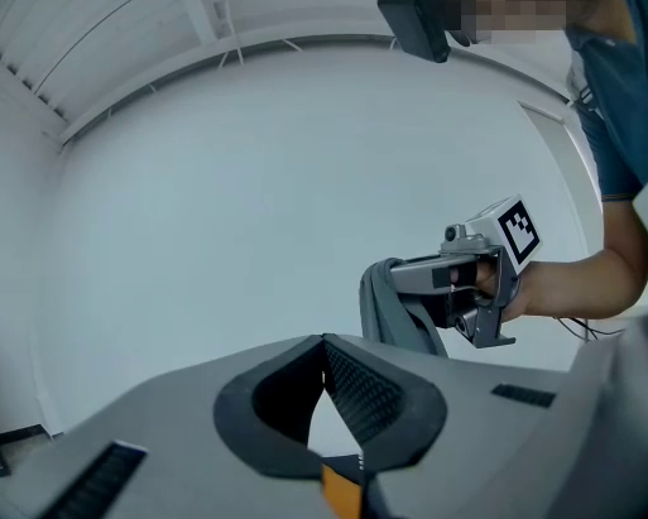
Compute the depth of the cloth in camera coordinates. In centimeters, please. If something is missing from the image, reply not visible.
18.3 centimetres.
Need depth of the spot at (379, 212) from the camera. In centimeters, please.
65.0 centimetres.
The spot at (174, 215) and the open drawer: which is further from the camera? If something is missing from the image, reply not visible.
not visible
Where along the depth axis is the spot at (452, 116), counting from the camera? In centimeters, please.
72.2 centimetres.
